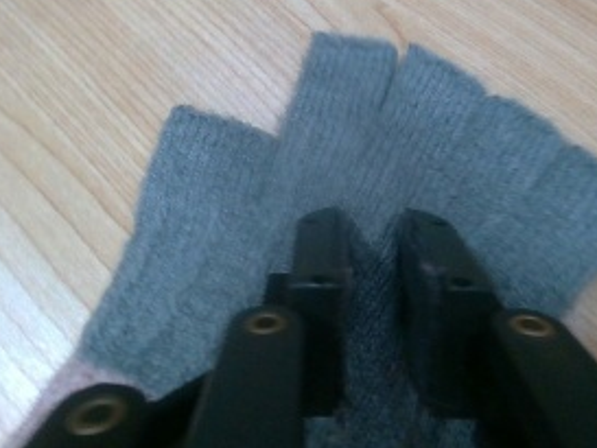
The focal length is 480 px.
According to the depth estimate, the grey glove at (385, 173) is 99 mm from the camera.
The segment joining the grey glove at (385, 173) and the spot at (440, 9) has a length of 75 mm.
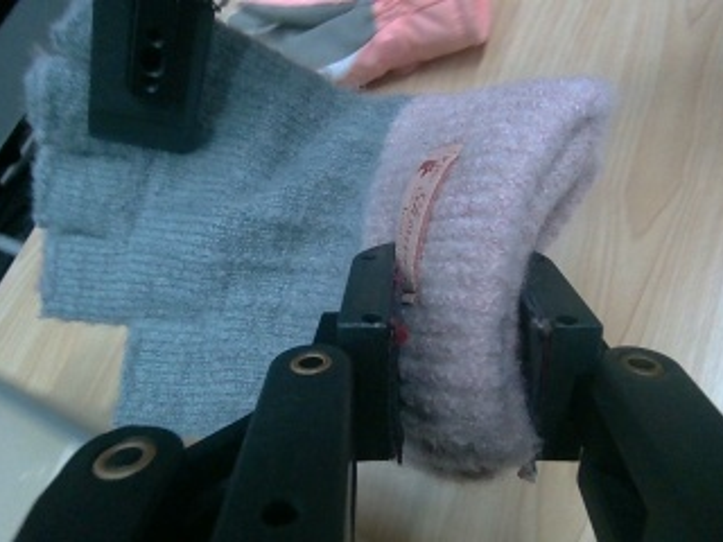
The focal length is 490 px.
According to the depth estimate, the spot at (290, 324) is 133 mm from the camera.
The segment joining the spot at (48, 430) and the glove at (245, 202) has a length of 149 mm.
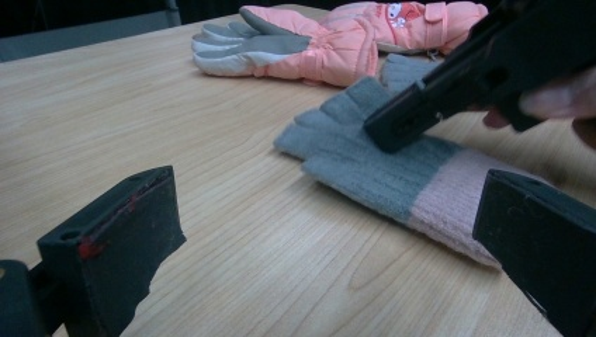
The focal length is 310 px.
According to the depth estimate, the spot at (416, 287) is 137 mm from the camera.
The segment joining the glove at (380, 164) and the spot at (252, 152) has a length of 90 mm.
